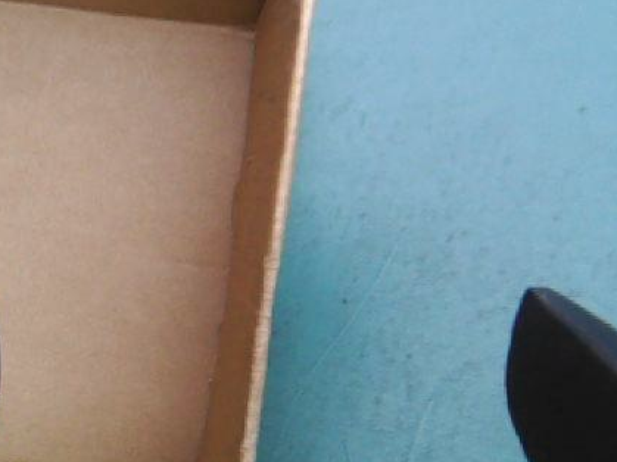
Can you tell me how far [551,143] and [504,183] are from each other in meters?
0.024

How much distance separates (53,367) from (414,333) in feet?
0.446

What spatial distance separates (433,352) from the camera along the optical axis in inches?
11.23

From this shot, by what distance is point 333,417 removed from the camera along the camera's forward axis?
0.283m

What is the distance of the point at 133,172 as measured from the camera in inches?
10.78

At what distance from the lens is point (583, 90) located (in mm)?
286

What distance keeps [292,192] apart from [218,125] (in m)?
0.038

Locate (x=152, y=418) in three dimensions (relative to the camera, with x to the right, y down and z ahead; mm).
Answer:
(-58, 69, 278)

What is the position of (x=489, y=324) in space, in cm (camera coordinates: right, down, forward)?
(6.7, 3.4, 28.7)

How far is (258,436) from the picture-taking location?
0.282 meters

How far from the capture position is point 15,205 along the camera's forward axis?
0.271m

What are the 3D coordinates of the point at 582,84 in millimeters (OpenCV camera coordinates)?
(104, -57, 286)

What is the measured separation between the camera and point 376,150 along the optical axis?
280 mm

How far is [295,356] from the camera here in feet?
0.923

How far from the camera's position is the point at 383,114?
28.0 cm

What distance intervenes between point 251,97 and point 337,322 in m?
0.091

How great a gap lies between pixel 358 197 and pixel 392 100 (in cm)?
4.0

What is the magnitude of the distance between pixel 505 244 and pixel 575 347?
184 millimetres
